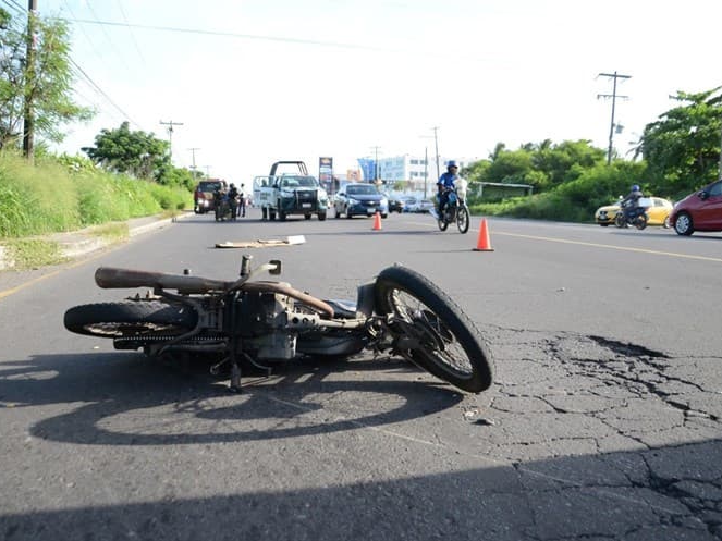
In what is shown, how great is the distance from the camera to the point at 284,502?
2367 millimetres

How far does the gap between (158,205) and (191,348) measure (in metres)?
35.3

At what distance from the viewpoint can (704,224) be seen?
54.1ft

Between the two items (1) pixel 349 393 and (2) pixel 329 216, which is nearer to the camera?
(1) pixel 349 393

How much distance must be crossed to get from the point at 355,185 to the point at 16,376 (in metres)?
26.7

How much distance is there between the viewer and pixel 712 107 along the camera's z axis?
119ft

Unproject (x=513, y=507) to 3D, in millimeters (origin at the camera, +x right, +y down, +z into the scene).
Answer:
(544, 847, 2327)

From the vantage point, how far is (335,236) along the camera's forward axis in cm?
1641

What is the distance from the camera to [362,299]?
12.6 ft

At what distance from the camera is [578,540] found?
2116mm

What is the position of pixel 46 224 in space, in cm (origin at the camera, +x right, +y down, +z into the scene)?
(-694, -101, 1412)

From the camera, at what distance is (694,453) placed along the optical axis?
2.79 m

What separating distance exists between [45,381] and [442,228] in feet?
47.4

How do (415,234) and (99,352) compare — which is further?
(415,234)

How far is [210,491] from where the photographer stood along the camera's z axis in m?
2.44

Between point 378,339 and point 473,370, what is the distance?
2.05ft

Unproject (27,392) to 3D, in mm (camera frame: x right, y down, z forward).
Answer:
(-1856, 679, 3563)

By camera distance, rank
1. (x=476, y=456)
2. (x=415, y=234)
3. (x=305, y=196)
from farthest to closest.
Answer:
(x=305, y=196) → (x=415, y=234) → (x=476, y=456)

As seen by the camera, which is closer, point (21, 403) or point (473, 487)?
point (473, 487)

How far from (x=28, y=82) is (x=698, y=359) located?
19.9m

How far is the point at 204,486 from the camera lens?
248 centimetres

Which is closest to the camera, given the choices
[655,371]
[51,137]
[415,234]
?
[655,371]

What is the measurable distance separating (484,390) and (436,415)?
1.07ft
